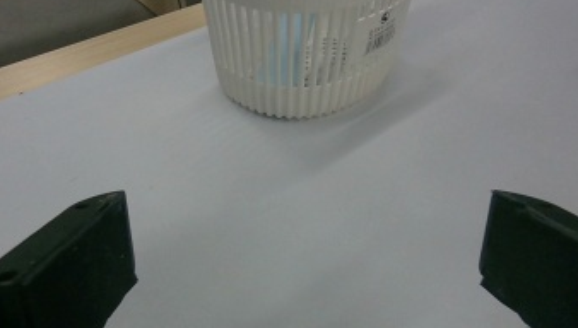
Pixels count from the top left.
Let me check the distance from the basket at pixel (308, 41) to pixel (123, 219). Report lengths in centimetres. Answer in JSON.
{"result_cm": 16.8}

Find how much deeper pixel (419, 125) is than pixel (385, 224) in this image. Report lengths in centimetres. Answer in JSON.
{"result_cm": 6.2}

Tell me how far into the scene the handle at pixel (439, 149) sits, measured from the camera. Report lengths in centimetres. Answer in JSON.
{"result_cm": null}

